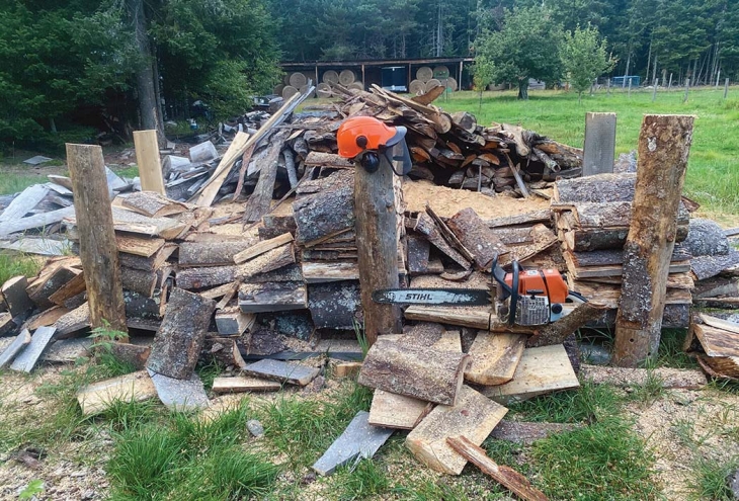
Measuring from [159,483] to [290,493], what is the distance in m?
0.69

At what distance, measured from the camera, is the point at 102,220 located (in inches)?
146

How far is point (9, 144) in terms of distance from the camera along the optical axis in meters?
14.0

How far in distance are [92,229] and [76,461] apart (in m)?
1.65

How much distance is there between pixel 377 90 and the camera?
28.0 feet

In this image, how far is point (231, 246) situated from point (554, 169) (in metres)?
5.43

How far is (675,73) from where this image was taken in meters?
43.3

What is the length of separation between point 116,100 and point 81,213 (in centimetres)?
1470

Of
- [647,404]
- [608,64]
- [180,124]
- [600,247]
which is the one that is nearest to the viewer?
[647,404]

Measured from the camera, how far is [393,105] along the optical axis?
25.5 ft

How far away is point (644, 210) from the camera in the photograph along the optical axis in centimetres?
323

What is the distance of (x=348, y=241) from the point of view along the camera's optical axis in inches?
151

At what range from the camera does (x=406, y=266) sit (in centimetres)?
416

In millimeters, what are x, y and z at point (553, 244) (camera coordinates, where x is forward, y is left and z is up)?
(4219, -1560, 52)

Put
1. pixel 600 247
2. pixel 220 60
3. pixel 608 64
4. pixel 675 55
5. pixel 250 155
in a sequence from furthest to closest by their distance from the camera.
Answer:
pixel 675 55 → pixel 608 64 → pixel 220 60 → pixel 250 155 → pixel 600 247

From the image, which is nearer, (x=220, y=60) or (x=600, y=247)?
(x=600, y=247)

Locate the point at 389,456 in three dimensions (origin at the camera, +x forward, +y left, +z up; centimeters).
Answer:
(278, -11, -115)

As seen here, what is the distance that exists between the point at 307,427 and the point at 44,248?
16.5 ft

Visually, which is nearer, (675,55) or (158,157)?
(158,157)

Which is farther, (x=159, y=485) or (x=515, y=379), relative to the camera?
(x=515, y=379)

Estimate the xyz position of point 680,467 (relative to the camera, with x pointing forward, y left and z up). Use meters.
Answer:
(2.61, -1.64, -1.14)

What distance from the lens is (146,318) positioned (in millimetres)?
4082

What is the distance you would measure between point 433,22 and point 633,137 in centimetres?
4114
